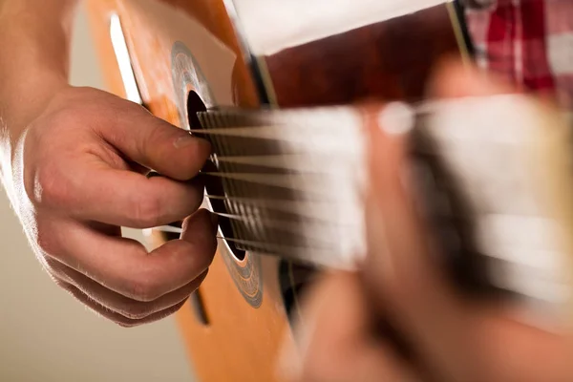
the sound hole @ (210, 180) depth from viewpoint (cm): 42
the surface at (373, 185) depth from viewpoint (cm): 28
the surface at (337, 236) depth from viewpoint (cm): 32
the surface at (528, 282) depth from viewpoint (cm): 27
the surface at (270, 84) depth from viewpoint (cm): 37
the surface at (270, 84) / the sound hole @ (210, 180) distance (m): 0.07
